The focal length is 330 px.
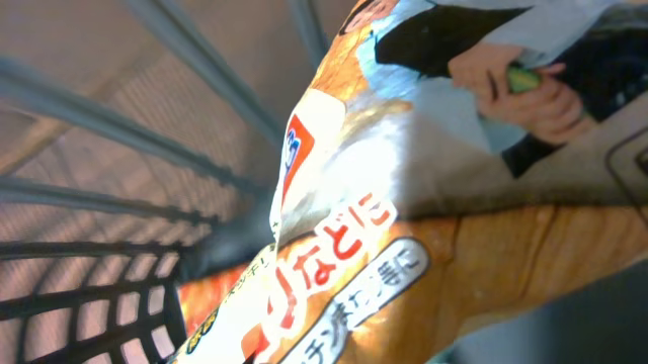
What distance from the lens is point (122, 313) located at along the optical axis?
7.71 inches

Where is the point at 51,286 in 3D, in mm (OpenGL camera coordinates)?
(-131, -50, -155)

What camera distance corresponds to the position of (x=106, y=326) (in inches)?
7.27

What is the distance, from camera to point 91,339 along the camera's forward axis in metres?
0.175

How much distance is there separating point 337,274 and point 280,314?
13 mm

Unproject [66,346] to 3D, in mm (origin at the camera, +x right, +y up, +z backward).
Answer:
(-130, -82, -162)

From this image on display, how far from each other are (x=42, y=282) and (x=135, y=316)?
0.068 m

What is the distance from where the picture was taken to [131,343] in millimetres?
195

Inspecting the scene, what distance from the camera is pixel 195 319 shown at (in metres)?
0.211

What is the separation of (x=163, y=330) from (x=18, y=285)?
0.099m

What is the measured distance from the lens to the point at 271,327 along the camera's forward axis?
0.061 metres

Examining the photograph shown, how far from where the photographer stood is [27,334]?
148 mm

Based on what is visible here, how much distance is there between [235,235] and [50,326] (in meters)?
0.110

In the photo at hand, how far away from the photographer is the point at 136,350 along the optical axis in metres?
0.197

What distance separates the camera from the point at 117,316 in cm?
19.3

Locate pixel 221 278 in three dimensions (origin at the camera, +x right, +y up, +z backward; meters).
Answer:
(-0.070, -0.064, -0.218)
